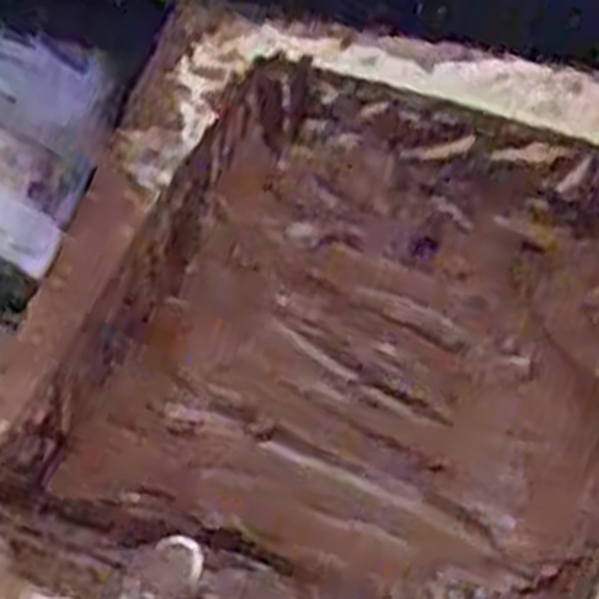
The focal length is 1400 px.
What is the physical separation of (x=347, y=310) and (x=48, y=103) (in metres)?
0.803

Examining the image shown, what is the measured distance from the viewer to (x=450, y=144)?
80.0 cm

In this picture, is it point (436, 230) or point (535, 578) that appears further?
point (436, 230)

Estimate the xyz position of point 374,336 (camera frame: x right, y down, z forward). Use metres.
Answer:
(0.040, 0.020, 0.743)

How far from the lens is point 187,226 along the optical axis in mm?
829

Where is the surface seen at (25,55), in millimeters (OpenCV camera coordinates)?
(-279, -247, 1469)

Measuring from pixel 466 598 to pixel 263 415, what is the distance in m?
0.141

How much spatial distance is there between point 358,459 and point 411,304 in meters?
0.105

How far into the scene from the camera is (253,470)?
2.272 feet

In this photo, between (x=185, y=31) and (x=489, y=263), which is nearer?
(x=489, y=263)

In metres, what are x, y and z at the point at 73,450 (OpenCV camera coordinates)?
(-0.117, 0.079, 0.730)

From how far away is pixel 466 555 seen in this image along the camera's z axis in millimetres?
664

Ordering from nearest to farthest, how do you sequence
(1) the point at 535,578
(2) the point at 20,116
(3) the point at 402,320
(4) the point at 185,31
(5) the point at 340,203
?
(1) the point at 535,578 → (3) the point at 402,320 → (5) the point at 340,203 → (4) the point at 185,31 → (2) the point at 20,116

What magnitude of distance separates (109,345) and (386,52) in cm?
30.6

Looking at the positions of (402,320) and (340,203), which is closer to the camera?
(402,320)

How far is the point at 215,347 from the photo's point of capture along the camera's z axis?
0.765m

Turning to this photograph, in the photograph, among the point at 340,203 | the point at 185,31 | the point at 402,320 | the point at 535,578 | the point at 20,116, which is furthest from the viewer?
the point at 20,116

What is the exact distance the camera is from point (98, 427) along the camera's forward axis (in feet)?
2.402

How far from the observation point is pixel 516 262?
80.3 cm

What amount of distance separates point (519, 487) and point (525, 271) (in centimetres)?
15.5

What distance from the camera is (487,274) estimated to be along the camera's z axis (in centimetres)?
79.9

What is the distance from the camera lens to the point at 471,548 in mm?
666

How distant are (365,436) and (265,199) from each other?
7.21 inches
